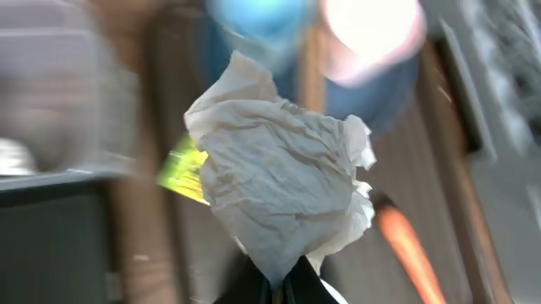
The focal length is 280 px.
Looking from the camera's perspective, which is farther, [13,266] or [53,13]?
[13,266]

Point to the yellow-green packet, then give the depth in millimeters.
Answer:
(183, 169), 273 millimeters

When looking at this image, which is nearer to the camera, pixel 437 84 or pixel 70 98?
pixel 70 98

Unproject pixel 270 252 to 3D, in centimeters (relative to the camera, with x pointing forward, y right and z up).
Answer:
(7.7, 0.0, -2.8)

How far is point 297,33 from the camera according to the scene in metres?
0.213

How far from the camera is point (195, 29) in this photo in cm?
29.6

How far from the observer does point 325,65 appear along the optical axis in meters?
0.250

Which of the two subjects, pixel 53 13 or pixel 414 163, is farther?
pixel 414 163

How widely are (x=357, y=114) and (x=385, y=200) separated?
0.096 metres

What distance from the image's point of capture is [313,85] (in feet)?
0.784

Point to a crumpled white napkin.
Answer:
(283, 169)

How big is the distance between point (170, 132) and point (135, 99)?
5.0 cm

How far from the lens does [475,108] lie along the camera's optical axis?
0.277 m

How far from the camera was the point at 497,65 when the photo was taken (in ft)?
0.829

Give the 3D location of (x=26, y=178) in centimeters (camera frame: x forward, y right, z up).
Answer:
(17.4, -15.8, -1.7)

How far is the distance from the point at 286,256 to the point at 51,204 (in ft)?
0.924

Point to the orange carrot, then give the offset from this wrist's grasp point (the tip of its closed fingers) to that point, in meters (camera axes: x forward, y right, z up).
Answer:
(406,241), offset (0.160, 0.126, -0.049)

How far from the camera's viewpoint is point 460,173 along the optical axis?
0.294m

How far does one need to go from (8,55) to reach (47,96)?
57 mm

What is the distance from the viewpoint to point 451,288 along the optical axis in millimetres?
279
